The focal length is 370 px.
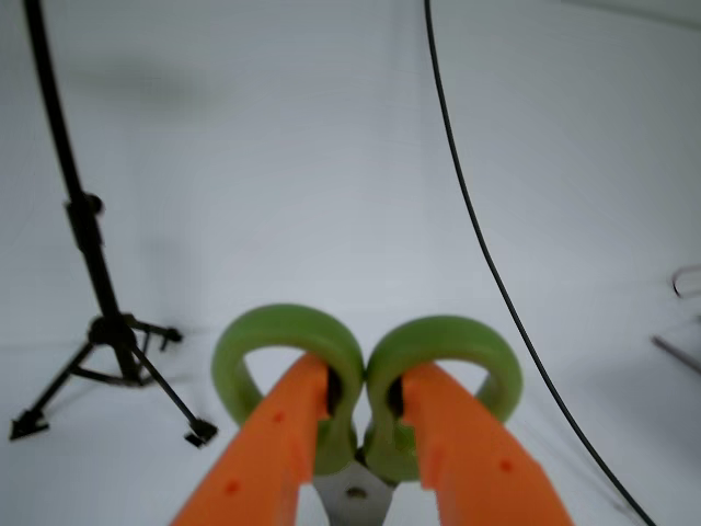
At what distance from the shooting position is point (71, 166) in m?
0.275

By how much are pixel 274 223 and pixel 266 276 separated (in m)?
0.074

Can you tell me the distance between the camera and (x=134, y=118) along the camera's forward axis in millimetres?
379

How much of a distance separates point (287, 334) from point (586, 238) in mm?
655

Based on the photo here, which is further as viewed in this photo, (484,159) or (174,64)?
(484,159)

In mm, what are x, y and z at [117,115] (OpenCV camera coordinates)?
(-245, -154, 374)

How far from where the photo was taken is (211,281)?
0.468 meters

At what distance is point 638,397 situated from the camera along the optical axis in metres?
0.450

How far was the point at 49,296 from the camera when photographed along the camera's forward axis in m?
0.425

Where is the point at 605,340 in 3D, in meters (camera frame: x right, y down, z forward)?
(0.352, 0.102, 0.544)

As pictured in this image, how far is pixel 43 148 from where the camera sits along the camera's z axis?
369mm

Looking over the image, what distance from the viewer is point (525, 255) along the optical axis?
59.3cm

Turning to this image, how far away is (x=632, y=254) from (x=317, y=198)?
1.864 ft

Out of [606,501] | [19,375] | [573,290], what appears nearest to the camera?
[606,501]

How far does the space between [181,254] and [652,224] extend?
73.9cm

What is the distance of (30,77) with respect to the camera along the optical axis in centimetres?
34.6

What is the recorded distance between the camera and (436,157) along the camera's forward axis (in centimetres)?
47.9

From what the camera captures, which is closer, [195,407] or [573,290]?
[195,407]

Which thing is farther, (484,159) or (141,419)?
(484,159)

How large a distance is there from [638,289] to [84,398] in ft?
2.751

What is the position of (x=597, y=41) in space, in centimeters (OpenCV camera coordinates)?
(30.3, -29.6, 48.0)

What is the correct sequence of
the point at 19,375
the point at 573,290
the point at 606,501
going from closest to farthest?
the point at 606,501 < the point at 19,375 < the point at 573,290

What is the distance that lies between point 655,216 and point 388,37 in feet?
1.785
